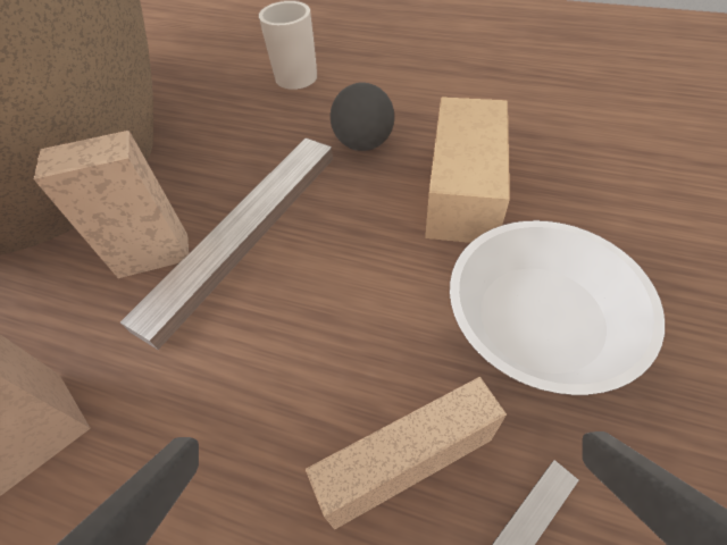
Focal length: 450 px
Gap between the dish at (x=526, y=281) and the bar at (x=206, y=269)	106 millimetres
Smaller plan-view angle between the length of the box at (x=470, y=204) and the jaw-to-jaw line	79 deg
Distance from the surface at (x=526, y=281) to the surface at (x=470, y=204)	46 millimetres
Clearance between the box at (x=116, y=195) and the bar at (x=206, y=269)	5 millimetres
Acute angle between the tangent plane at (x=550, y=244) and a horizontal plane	56 deg
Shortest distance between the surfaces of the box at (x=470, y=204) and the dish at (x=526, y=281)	4 millimetres
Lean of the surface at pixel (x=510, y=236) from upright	28 deg
